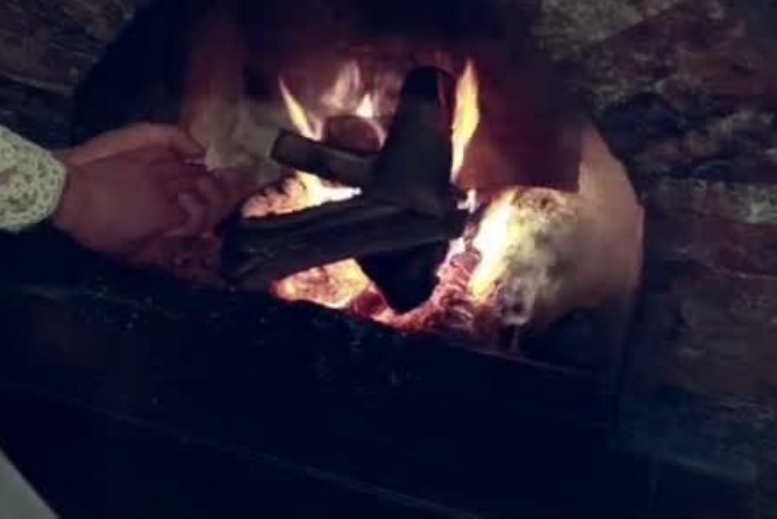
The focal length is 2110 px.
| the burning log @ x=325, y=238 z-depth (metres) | 2.18 |
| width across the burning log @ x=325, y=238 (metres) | 0.06 |
